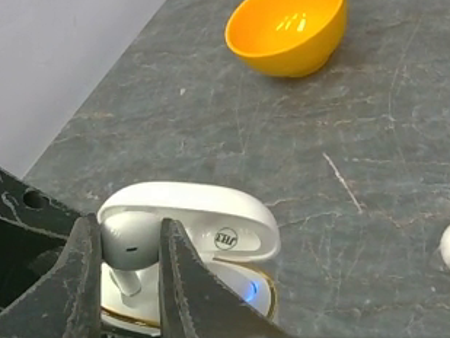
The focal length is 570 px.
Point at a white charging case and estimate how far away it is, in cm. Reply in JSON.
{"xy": [230, 226], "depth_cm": 15.7}
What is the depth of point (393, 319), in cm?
34.7
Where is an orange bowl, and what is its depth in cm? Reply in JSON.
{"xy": [286, 28], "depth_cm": 54.5}
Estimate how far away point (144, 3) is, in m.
0.851
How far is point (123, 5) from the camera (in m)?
0.826
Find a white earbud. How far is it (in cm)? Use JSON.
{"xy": [131, 233], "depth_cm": 14.9}
